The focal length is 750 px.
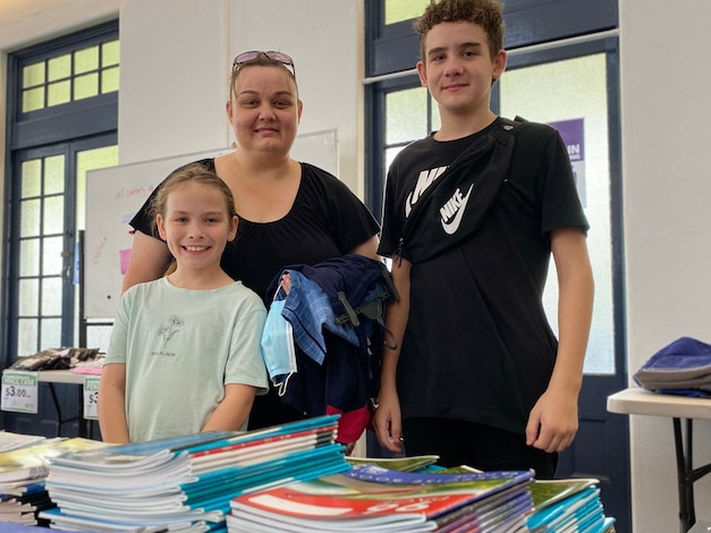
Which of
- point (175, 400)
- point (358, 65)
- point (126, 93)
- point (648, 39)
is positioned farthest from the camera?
point (126, 93)

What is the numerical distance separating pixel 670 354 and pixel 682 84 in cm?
107

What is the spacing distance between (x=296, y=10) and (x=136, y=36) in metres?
1.21

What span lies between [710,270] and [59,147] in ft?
13.5

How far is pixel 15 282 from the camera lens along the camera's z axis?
5.26 meters

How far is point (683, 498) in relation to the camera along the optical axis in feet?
7.85

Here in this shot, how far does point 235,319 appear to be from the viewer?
139 cm

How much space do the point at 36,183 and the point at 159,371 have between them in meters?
4.37

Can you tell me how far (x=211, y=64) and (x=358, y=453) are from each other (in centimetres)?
231

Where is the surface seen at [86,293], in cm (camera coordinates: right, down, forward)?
(-165, 16, 451)

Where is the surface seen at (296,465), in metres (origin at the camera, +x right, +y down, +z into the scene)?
(-0.07, 0.22, 0.83)

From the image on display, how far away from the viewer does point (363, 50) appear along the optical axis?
376cm

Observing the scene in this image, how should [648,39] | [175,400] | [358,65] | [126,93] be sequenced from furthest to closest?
[126,93] → [358,65] → [648,39] → [175,400]

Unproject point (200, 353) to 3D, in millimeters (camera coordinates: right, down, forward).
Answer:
(-287, 160, 1367)

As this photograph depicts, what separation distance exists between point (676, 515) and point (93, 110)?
13.2ft

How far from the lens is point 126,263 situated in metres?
4.31

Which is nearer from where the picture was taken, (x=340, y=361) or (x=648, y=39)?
(x=340, y=361)

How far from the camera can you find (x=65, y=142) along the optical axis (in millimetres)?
5043

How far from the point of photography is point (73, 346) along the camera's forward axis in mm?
4883

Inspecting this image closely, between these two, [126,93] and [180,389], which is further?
[126,93]

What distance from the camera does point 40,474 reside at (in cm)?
83

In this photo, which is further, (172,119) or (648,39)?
(172,119)

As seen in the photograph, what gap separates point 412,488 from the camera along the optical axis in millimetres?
727
